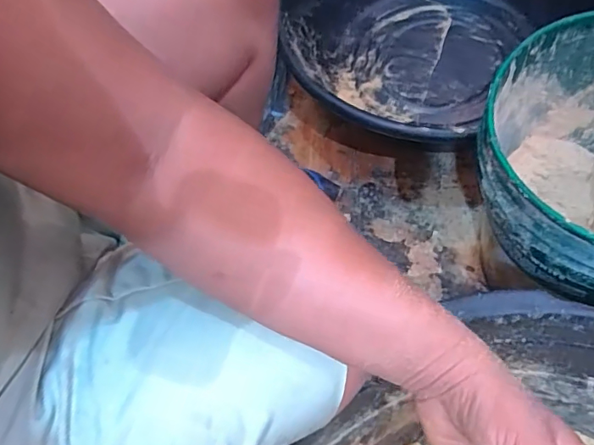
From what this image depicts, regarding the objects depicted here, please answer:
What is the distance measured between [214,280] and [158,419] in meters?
0.094

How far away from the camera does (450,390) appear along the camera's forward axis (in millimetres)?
279

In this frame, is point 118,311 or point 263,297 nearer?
point 263,297

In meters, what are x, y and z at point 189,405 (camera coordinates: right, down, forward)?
(-0.063, 0.110, 0.310)

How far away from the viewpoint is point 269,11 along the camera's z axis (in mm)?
456

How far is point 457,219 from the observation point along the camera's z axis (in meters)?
0.750

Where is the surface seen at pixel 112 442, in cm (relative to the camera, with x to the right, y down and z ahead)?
(-10.7, 13.0, 30.9)

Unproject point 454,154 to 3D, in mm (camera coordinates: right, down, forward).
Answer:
(271, -116, 804)

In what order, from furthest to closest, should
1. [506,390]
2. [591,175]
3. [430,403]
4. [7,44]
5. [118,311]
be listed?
[591,175], [118,311], [430,403], [506,390], [7,44]

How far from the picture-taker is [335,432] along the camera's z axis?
0.478m

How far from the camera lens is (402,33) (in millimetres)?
939

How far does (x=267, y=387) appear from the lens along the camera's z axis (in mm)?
313

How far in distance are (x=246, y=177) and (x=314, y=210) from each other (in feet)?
0.140

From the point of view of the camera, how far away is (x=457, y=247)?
2.421ft

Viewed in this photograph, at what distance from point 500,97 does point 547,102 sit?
138 mm

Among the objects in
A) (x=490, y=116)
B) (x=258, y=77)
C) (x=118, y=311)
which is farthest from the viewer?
(x=258, y=77)

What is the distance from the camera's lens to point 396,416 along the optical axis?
20.32 inches

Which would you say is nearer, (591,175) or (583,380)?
(583,380)

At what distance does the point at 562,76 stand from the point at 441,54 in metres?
0.383

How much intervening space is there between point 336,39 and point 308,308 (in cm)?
79.7

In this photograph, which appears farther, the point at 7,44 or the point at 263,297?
the point at 263,297

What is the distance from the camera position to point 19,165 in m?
0.247

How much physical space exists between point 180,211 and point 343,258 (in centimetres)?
9.3
